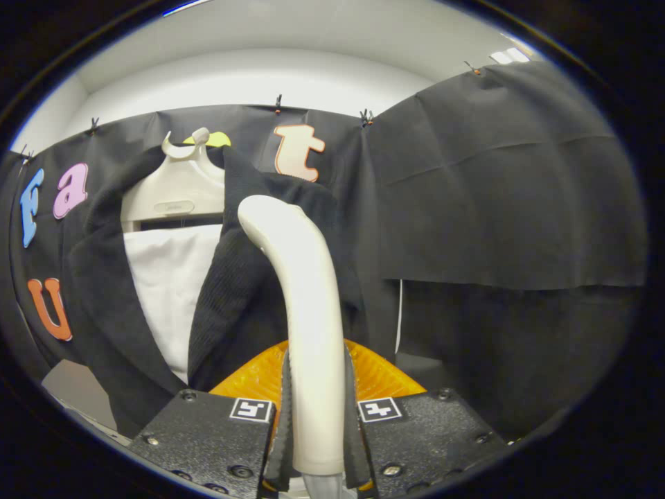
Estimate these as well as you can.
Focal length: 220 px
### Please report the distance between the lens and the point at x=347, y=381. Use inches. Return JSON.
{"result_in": 3.3}

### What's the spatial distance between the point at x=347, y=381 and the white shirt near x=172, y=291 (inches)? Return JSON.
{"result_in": 7.4}

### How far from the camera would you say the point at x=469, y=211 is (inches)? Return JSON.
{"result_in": 18.6}

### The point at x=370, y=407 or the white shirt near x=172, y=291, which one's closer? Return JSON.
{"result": "point at x=370, y=407"}

